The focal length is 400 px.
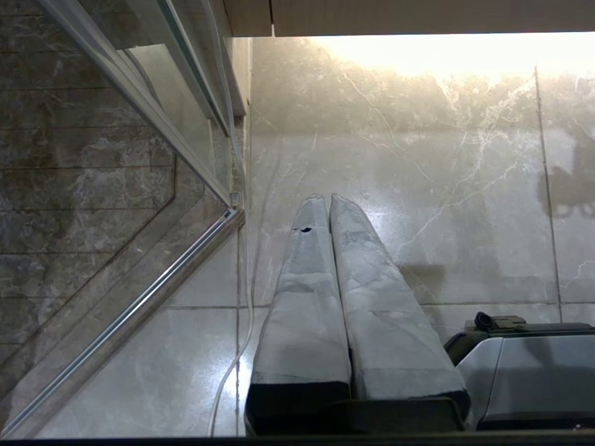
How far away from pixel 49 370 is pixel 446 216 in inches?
29.32

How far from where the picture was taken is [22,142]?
73.9 centimetres

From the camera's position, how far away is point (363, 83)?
2.578 ft

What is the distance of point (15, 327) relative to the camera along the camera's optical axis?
68.3 cm

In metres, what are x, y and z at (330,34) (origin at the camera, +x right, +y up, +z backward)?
(0.045, 0.266, -0.577)

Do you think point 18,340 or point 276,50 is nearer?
point 18,340

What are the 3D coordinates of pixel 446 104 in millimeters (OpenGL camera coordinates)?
(284, 225, -780)

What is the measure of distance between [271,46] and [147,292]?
51.5 cm

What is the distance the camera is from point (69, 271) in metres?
0.70

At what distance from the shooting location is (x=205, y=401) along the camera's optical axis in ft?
2.25

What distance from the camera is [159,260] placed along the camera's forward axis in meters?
0.70

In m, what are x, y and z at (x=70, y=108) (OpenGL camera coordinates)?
(-0.425, 0.214, -0.752)

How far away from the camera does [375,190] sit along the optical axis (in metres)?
0.75

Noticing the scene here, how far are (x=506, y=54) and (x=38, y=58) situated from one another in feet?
2.97

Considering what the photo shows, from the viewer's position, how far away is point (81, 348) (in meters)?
0.68

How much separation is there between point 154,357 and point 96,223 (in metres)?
0.26

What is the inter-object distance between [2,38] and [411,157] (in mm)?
816

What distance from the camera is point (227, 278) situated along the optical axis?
2.362ft

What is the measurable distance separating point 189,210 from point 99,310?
0.23m
